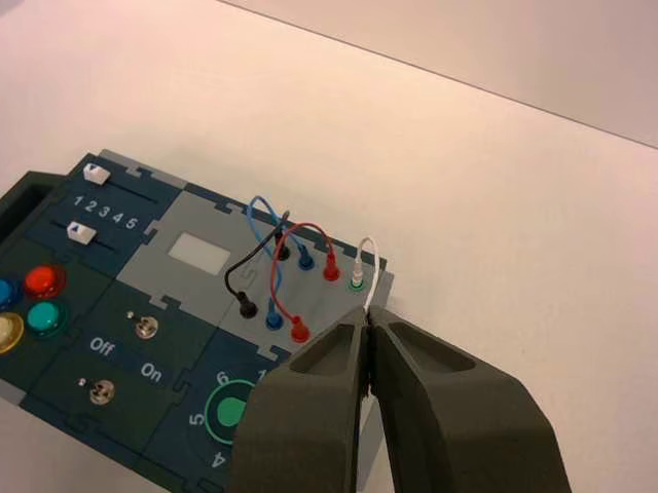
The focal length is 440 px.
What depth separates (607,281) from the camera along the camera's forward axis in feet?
1.46

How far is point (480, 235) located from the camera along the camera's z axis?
1.556ft

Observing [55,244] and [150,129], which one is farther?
[150,129]

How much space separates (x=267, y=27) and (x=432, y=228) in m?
0.41

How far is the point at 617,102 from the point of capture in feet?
1.69

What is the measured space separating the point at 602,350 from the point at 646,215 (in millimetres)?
182

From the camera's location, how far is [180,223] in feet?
1.27

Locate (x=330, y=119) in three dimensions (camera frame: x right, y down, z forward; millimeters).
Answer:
(3, -163, 562)

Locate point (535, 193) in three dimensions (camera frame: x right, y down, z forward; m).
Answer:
(0.240, -0.062, 0.501)

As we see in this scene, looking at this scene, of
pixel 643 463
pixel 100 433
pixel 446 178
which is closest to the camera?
pixel 100 433

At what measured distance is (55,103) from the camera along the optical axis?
0.58 meters

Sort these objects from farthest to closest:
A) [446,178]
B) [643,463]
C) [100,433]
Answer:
[446,178]
[643,463]
[100,433]

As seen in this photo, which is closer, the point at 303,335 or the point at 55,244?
the point at 303,335

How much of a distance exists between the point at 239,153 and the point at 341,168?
0.419 ft

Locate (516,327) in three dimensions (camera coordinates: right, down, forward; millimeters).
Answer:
(184, 79, 423)

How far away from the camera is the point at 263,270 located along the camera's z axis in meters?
0.36

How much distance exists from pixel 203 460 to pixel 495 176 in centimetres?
42.5

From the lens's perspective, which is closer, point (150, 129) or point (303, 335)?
point (303, 335)

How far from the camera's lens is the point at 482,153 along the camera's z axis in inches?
20.92

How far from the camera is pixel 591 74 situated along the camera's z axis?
50.6cm

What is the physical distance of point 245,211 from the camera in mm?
392

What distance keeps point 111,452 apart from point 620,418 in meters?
0.42

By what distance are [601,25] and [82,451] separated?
0.66 metres
